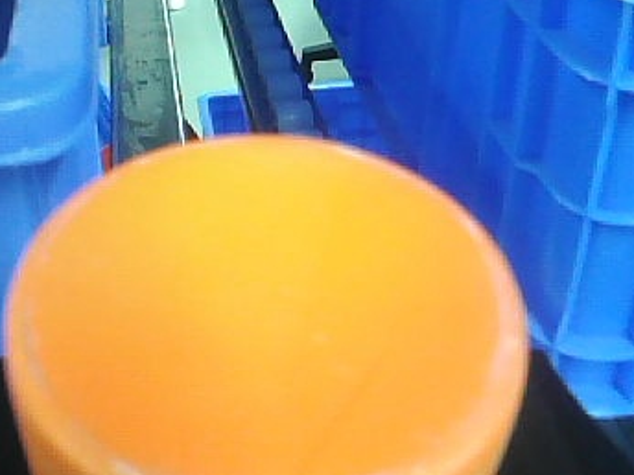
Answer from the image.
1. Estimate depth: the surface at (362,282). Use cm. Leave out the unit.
8.6
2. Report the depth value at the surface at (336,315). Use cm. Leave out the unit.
8.3
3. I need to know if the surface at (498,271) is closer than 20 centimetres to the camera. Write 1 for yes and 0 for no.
1
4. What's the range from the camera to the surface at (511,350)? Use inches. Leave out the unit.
3.2
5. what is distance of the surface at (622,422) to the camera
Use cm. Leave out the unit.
38.8
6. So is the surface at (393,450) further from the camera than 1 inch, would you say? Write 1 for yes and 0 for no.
1
